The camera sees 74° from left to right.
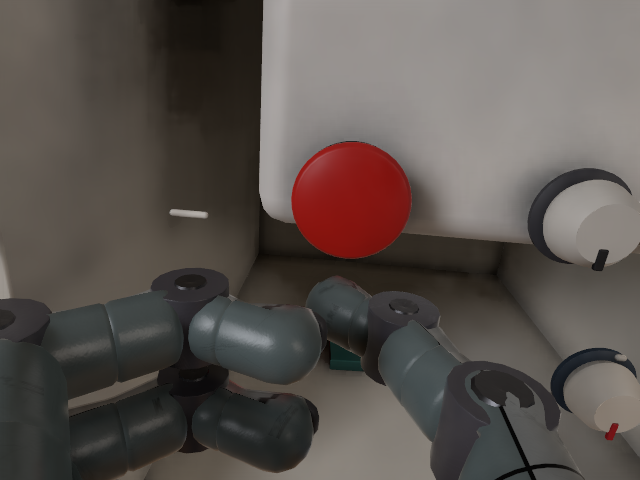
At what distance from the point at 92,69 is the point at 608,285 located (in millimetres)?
588

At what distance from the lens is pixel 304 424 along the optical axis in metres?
0.09

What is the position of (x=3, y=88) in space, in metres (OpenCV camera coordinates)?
(-0.141, -0.067, 0.188)

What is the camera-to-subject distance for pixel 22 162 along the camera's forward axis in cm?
20.3

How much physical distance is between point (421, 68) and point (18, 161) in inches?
8.23

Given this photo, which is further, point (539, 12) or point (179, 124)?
point (179, 124)

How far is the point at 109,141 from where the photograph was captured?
27.8 cm

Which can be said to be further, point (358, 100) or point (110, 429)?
point (358, 100)

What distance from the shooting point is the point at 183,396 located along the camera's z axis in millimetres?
90

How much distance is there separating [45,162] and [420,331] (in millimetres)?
214

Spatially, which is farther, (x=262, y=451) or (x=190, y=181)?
(x=190, y=181)

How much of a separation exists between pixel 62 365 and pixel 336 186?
0.17 m

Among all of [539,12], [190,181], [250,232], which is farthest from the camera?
[250,232]

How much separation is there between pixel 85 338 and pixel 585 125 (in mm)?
264

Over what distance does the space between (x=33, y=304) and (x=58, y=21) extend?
0.683 feet

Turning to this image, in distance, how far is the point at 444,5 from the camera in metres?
0.22

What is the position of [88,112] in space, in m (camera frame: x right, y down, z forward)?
(-0.138, -0.076, 0.252)

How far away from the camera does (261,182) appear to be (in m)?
0.27

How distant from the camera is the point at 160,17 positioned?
33.6cm

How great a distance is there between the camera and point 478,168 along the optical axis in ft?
0.82

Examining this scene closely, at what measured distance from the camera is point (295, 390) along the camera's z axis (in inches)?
20.08

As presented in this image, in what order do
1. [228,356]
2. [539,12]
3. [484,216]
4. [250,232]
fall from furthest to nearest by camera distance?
[250,232] → [484,216] → [539,12] → [228,356]

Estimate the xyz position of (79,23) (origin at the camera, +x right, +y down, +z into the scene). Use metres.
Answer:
(-0.135, -0.121, 0.236)
